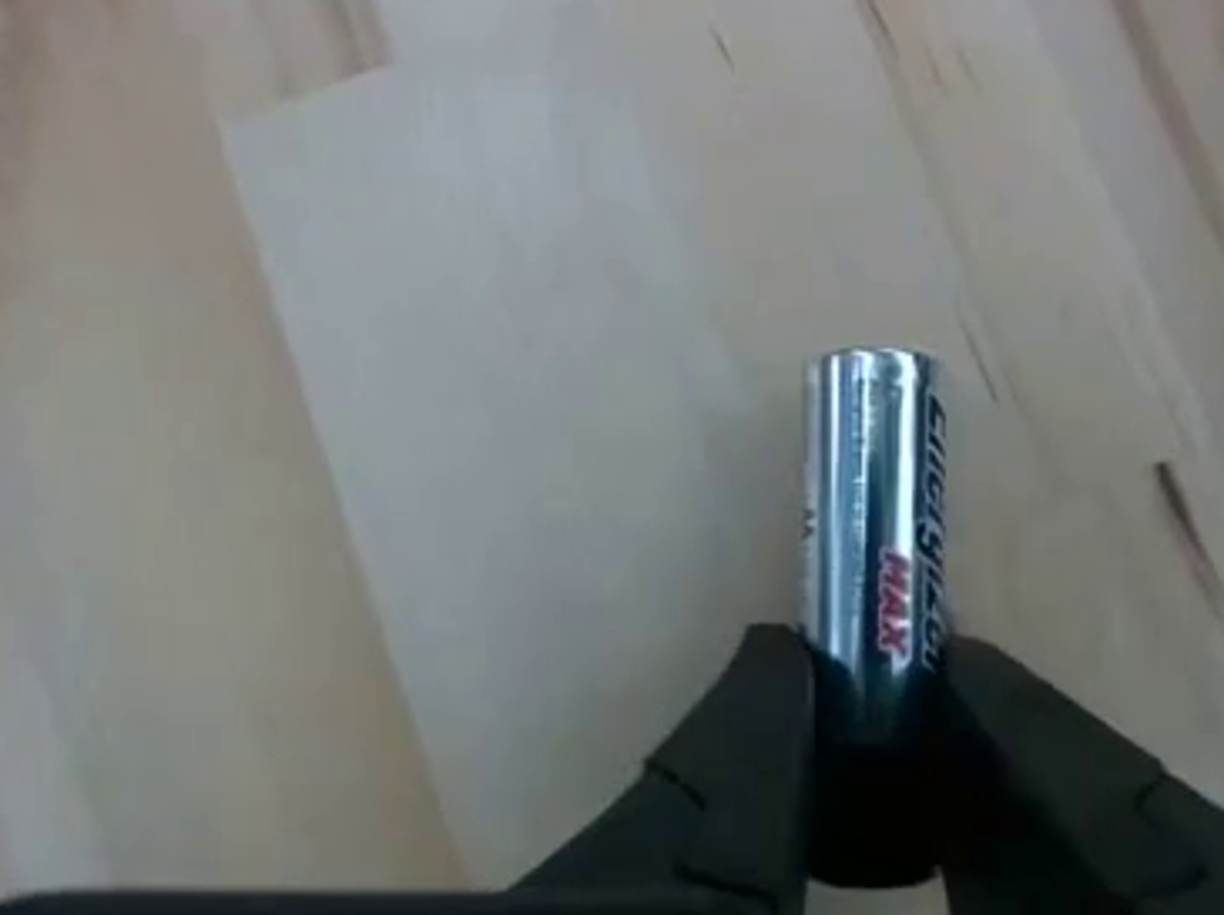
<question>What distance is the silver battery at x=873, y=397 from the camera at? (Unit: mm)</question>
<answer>Roughly 92 millimeters from the viewpoint.</answer>
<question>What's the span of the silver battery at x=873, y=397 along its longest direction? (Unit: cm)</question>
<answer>around 3.3 centimeters</answer>
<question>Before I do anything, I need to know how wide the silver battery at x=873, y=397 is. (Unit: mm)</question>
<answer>About 12 millimeters.</answer>
